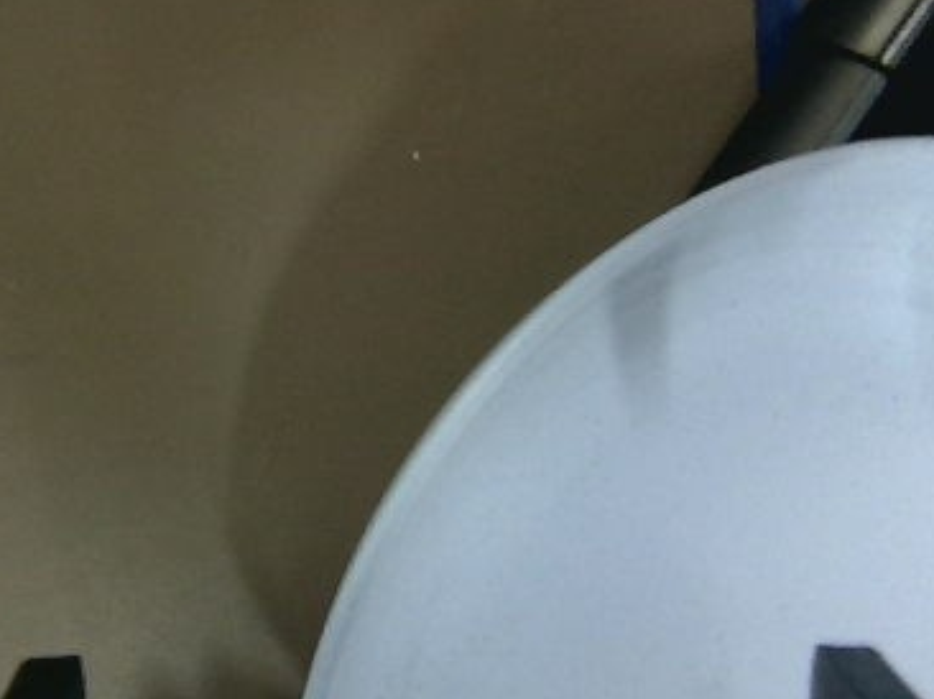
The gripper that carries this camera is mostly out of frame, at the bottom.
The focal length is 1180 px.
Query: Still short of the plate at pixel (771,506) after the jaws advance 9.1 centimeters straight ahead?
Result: No
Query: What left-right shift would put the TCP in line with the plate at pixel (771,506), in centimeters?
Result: right: 6
